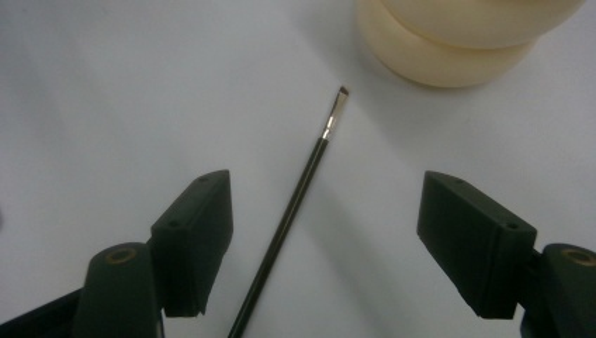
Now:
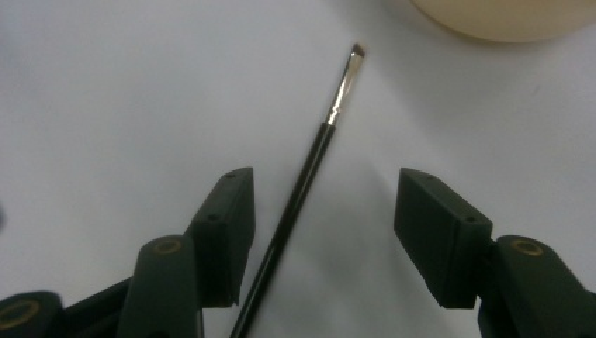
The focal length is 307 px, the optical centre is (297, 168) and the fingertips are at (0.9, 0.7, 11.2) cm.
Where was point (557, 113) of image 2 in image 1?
[483, 136]
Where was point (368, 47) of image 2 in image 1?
[351, 89]
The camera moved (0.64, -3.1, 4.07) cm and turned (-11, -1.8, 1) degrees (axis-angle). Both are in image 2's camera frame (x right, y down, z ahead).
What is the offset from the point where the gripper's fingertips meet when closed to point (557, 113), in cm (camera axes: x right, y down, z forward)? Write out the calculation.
Match in image 1: (483, 136)
Lens distortion: small
Corrected for the turn = (483, 136) rotated by (11, 1.8, -1) degrees = (503, 70)
Parallax in x = 503 - 557 = -54 px
Pixels from centre = 503 - 297 = 206 px
Depth = (focal length * move right - pixels from centre * move ahead) / parallax = (307 * 0.64 - 206 * 4.07) / (-54) = (196.48 - 838.42) / (-54) = -641.94 / (-54) = 11.9 cm
Right of the camera = (x - centre x) * depth / focal length = (557 - 297) * 11.9 / 307 = 10.1 cm
Down from the camera = (y - centre y) * depth / focal length = (113 - 168) * 11.9 / 307 = -2.1 cm
Offset = (right, down, depth) - fingertips = (10.1, -2.1, 11.9) - (0.9, 0.7, 11.2) = (9.2, -2.8, 0.7) cm
Between the fingers? no
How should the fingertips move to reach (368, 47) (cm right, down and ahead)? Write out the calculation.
Match in image 1: (351, 89)
Lens distortion: small
Corrected for the turn = (351, 89) rotated by (11, 1.8, -1) degrees = (363, 20)
Parallax in y = 20 - 47 = -27 px
Pixels from centre = 20 - 168 = -148 px
Depth = (focal length * move down - pixels from centre * move ahead) / parallax = (307 * (-3.1) - (-148) * 4.07) / (-27) = (-951.7 - (-602.36)) / (-27) = -349.34 / (-27) = 12.9 cm
Right of the camera = (x - centre x) * depth / focal length = (368 - 297) * 12.9 / 307 = 3.0 cm
Down from the camera = (y - centre y) * depth / focal length = (47 - 168) * 12.9 / 307 = -5.1 cm
Offset = (right, down, depth) - fingertips = (3.0, -5.1, 12.9) - (0.9, 0.7, 11.2) = (2.1, -5.8, 1.7) cm
Between the fingers? no
